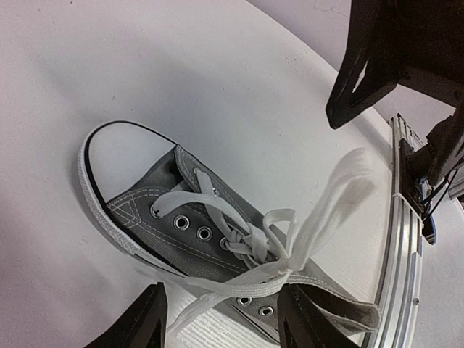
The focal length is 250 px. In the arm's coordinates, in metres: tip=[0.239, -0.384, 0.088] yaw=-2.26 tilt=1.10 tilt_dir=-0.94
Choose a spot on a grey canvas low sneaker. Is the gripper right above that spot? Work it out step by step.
Grey canvas low sneaker: pixel (172, 215)
Spot straight below the gripper: (175, 302)
Error right in the image ≈ -0.016 m
Error up in the image ≈ 0.050 m
Image right, in the arm's axes = (cos(yaw), sin(yaw)) = (cos(-2.26), sin(-2.26)) = (-0.636, -0.772)
Image up, in the arm's axes = (-sin(yaw), cos(yaw)) = (0.772, -0.636)
Move = error right · image right + error up · image up = -0.016 · (-0.636, -0.772) + 0.050 · (0.772, -0.636) = (0.049, -0.019) m
Goal = tip + move = (0.239, -0.384) + (0.049, -0.019) = (0.288, -0.403) m
Length of the move = √(0.049² + (-0.019)²) = 0.053 m
Lined up (within 0.02 m)? 0.053 ≥ 0.02, so no
